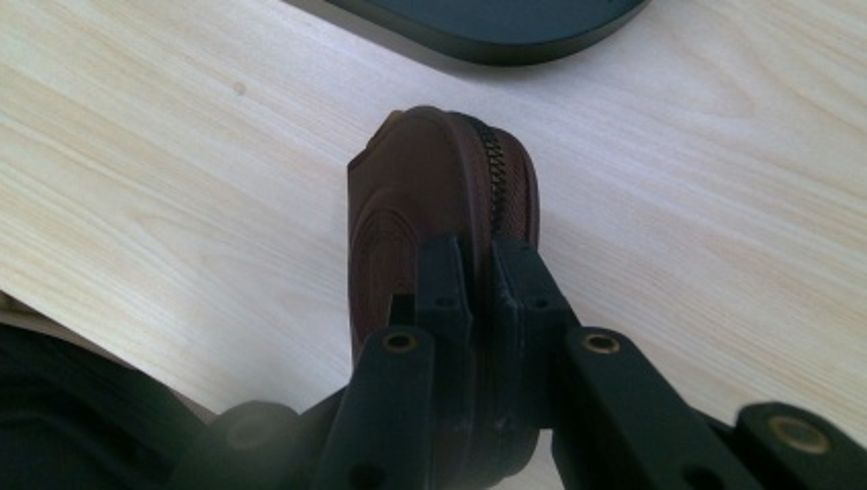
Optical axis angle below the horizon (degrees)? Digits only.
81

